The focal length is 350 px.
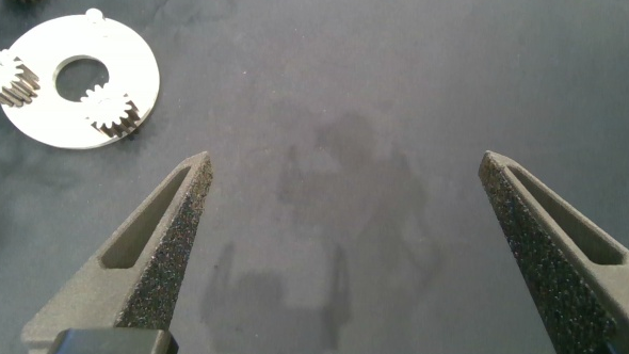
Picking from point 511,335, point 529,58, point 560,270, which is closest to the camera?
point 560,270

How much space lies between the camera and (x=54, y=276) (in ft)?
0.95

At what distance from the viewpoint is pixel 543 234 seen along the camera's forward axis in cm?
8.8

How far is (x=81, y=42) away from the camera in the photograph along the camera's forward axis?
1.096ft

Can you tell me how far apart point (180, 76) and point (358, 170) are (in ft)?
0.67

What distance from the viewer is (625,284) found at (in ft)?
0.23

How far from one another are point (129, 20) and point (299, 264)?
303 mm

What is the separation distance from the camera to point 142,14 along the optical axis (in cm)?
36.0

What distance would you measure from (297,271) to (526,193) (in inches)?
9.74

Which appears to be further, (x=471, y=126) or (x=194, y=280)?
(x=471, y=126)

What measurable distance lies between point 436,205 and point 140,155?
29.5 cm

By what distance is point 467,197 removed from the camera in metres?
0.36

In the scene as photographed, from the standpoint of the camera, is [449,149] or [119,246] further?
[449,149]

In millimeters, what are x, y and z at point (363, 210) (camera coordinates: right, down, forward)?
(48, 33, 343)

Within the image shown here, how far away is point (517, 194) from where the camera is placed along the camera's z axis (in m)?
0.10

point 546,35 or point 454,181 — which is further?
point 546,35

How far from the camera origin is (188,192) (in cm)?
10.2

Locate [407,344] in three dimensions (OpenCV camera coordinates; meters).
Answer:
(0.086, 0.155, 0.317)

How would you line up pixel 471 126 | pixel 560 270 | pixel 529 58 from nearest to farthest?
pixel 560 270 < pixel 471 126 < pixel 529 58

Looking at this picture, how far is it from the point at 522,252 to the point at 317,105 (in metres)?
0.29

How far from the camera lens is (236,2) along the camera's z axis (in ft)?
1.25

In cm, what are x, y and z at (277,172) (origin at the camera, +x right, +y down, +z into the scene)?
(-3.6, -0.5, 33.9)

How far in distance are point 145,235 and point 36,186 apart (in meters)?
0.29
